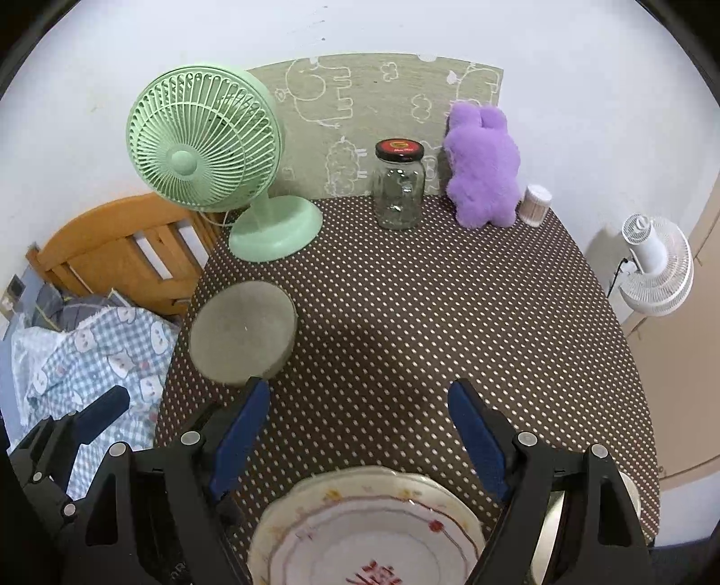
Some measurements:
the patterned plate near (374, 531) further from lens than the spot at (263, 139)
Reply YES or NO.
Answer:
NO
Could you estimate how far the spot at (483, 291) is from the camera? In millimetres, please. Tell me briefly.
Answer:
Maybe 361mm.
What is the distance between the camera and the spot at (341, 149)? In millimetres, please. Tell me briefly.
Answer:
About 440mm.
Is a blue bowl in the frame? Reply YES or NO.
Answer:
NO
